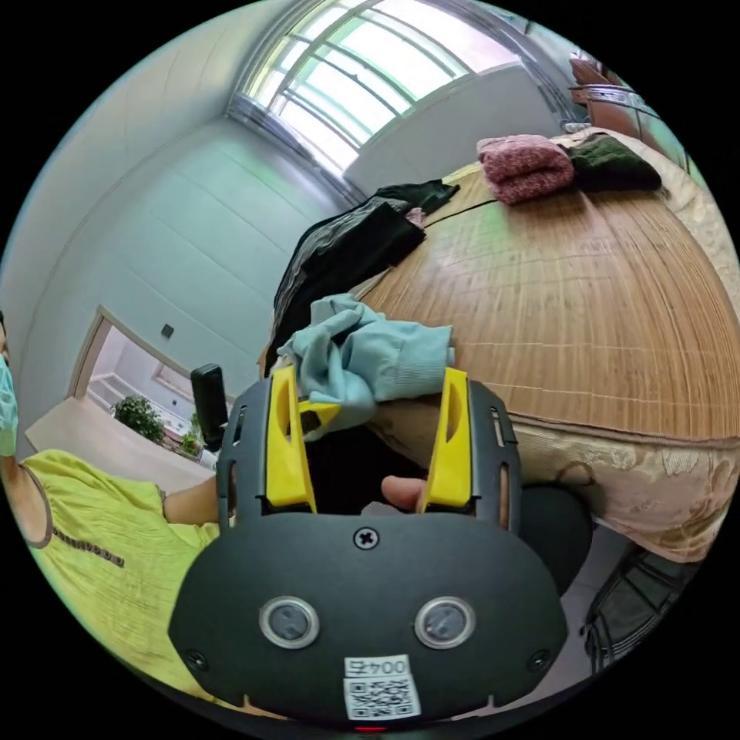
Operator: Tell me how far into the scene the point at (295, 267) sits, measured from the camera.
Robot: About 98.6 cm.
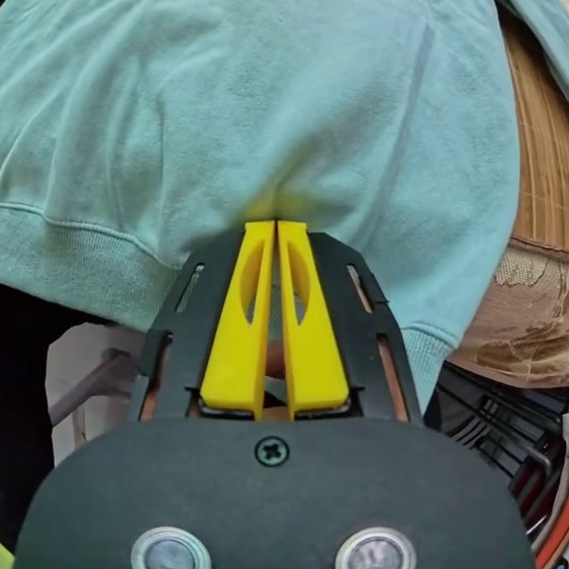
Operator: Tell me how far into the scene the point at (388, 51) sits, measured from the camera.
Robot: About 16.2 cm.
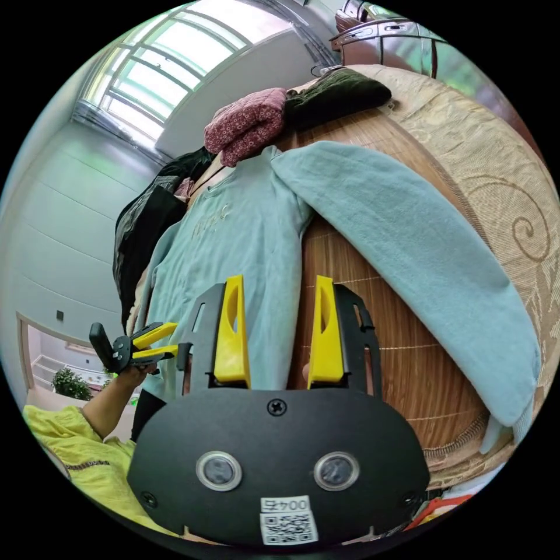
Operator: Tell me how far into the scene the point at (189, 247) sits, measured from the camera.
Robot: About 45.9 cm.
